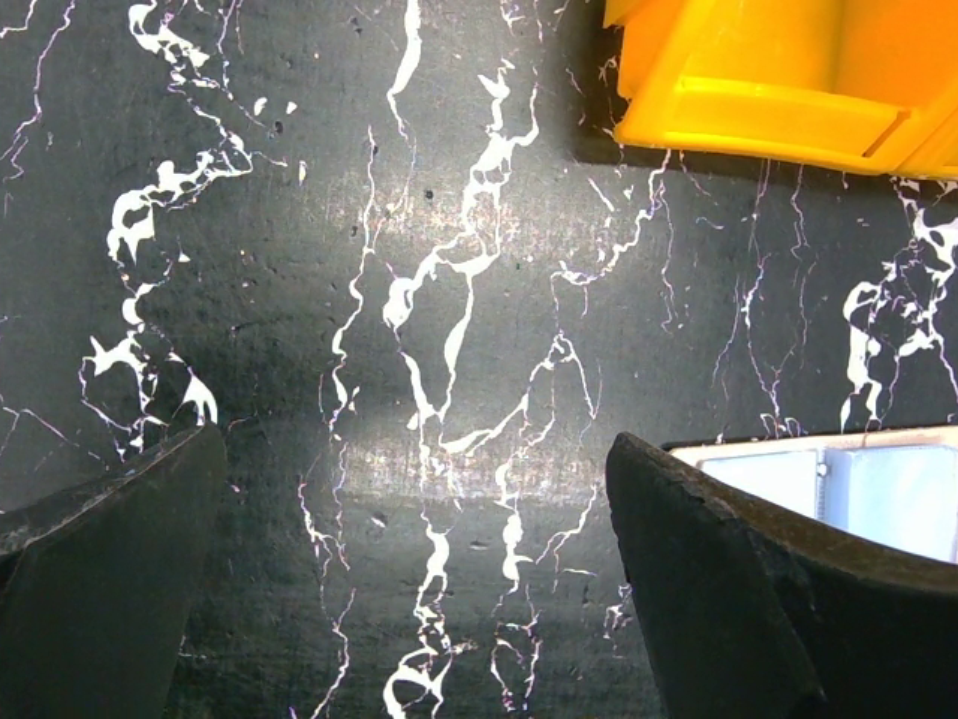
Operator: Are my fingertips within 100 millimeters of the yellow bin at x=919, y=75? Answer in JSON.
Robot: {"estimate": false}
